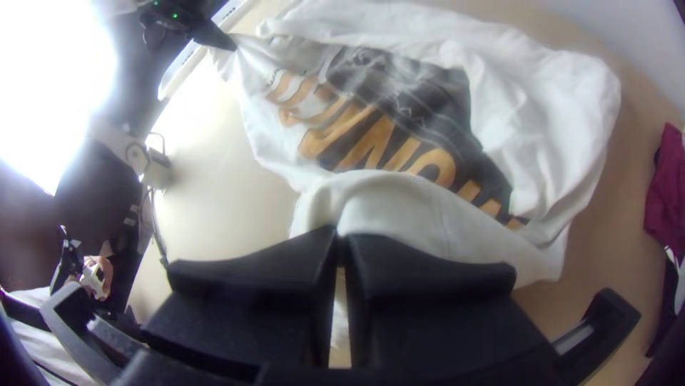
**Distance of the spot at pixel x=379, y=154 relative to the spot at pixel x=310, y=164?
1) 7.8 centimetres
2) 15.5 centimetres**
1)

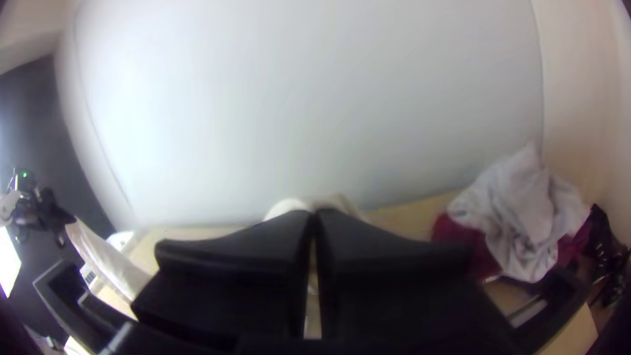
**Distance of the spot at pixel x=209, y=23 relative to the spot at pixel x=435, y=131?
1) 134.6 centimetres
2) 67.9 centimetres**
2)

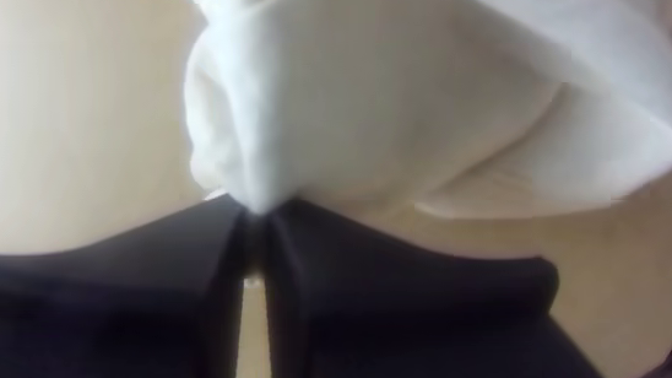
**Distance of the spot at pixel x=524, y=243 relative to the spot at pixel x=180, y=203?
1) 14.6 centimetres
2) 31.1 centimetres**
1)

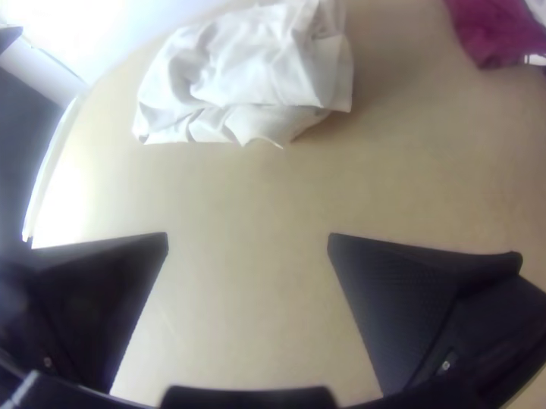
**Distance of the spot at pixel x=328, y=49 relative to the spot at pixel x=174, y=105?
1) 17.5 centimetres
2) 9.1 centimetres**
1)

